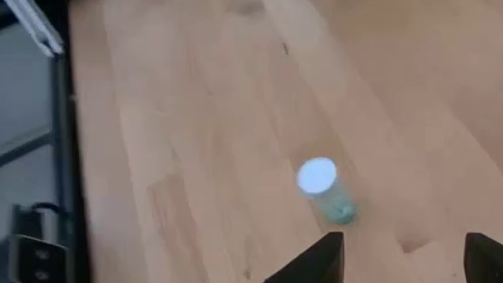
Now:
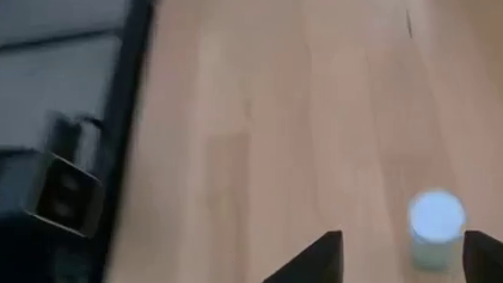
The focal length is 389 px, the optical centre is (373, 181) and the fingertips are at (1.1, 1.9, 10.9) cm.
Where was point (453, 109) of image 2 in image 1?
[332, 98]
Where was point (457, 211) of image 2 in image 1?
[330, 166]
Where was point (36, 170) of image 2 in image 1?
[11, 250]
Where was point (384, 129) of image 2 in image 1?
[283, 132]
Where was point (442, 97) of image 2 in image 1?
[321, 92]
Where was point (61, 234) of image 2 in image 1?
out of view
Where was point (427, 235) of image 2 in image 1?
[314, 191]
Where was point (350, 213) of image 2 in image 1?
[276, 206]
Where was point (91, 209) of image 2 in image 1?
[67, 271]
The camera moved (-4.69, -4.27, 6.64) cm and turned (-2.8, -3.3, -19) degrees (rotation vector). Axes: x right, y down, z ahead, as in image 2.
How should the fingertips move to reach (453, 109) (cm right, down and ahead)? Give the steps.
In image 1: (332, 98)
Lens distortion: small
Without the rotation = (332, 98) rotated by (2.8, 3.3, 19) degrees = (386, 73)
Shift in x = 386 - 453 = -67 px
Pixels from centre = 386 - 373 = 13 px
Depth = (focal length * move right - pixels from centre * move ahead) / shift = (389 * (-4.69) - 13 * 6.64) / (-67) = (-1824.41 - 86.32) / (-67) = -1910.73 / (-67) = 28.5 cm
Right of the camera = (x - centre x) * depth / focal length = (453 - 373) * 28.5 / 389 = 5.9 cm
Down from the camera = (y - centre y) * depth / focal length = (109 - 181) * 28.5 / 389 = -5.3 cm
From the fingertips = (right, down, depth) - fingertips = (5.9, -5.3, 28.5) - (1.1, 1.9, 10.9) = (4.8, -7.2, 17.6) cm
Between the fingers? no
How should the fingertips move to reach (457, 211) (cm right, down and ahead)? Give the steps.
In image 1: (330, 166)
Lens distortion: small
Without the rotation = (330, 166) rotated by (2.8, 3.3, 19) degrees = (362, 138)
Shift in x = 362 - 457 = -95 px
Pixels from centre = 362 - 373 = -11 px
Depth = (focal length * move right - pixels from centre * move ahead) / shift = (389 * (-4.69) - (-11) * 6.64) / (-95) = (-1824.41 - (-73.04)) / (-95) = -1751.37 / (-95) = 18.4 cm
Right of the camera = (x - centre x) * depth / focal length = (457 - 373) * 18.4 / 389 = 4.0 cm
Down from the camera = (y - centre y) * depth / focal length = (211 - 181) * 18.4 / 389 = 1.4 cm
From the fingertips = (right, down, depth) - fingertips = (4.0, 1.4, 18.4) - (1.1, 1.9, 10.9) = (2.9, -0.5, 7.5) cm
Between the fingers? no
